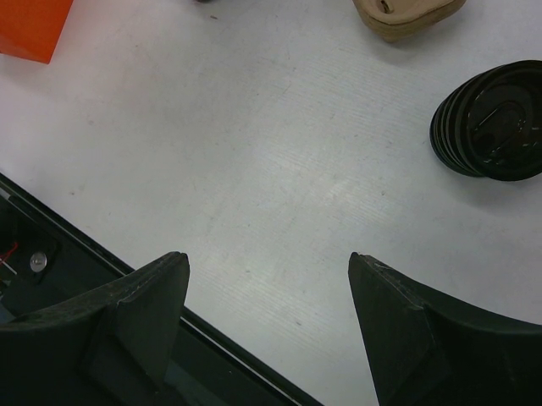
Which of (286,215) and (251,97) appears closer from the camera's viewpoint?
(286,215)

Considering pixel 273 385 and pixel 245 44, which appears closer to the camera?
pixel 273 385

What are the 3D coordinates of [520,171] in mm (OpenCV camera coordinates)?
(201, -24, 263)

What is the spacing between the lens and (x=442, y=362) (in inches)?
2.68

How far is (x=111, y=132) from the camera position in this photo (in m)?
0.472

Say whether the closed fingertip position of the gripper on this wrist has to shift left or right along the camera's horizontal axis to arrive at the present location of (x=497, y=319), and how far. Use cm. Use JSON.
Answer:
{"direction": "right", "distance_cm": 5.3}

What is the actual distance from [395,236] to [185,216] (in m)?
0.248

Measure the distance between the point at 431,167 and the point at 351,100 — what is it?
114mm

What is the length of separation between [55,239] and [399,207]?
45.5 cm

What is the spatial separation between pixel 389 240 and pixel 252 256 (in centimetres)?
15.0

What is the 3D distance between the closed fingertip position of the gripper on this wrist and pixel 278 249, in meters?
0.230

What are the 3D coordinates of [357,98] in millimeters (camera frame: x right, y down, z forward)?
(101, -118, 378)

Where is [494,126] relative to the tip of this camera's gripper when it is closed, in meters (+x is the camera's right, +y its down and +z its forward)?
(0.183, -0.079, 0.115)

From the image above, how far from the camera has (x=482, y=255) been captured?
12.52 inches

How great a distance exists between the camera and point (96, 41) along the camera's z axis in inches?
20.01

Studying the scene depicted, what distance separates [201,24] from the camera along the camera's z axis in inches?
17.94

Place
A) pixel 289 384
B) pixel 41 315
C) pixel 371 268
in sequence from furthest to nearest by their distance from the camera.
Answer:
pixel 289 384
pixel 371 268
pixel 41 315

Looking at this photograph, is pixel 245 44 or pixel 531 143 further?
pixel 245 44

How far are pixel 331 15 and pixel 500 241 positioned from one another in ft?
1.033

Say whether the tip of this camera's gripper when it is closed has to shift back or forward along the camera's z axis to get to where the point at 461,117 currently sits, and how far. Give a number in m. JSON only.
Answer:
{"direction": "forward", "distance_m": 0.111}

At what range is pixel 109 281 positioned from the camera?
435 millimetres

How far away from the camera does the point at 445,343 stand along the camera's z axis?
0.220 feet

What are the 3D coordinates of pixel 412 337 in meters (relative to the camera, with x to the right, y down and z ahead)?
(0.036, 0.034, 0.083)

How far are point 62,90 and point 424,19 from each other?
1.675 feet

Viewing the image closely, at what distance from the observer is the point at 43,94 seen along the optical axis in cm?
52.4

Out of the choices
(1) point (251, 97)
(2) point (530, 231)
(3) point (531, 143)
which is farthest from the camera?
(1) point (251, 97)

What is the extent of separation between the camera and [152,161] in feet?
1.457
